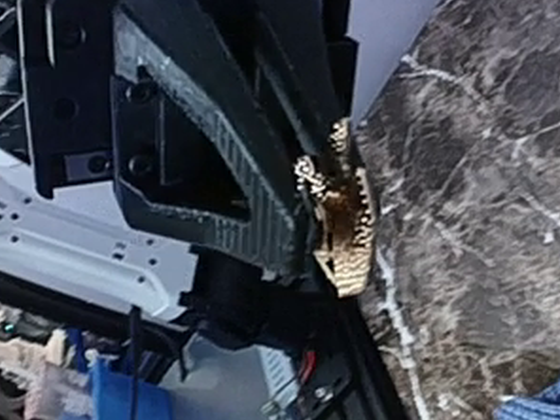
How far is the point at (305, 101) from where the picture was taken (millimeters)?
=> 135 mm
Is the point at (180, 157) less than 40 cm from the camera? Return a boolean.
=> true
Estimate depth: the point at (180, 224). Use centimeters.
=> 15.9 cm
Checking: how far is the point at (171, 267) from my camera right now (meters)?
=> 0.528 m
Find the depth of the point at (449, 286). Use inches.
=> 19.6 in
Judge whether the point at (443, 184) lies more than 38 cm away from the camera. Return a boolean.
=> true
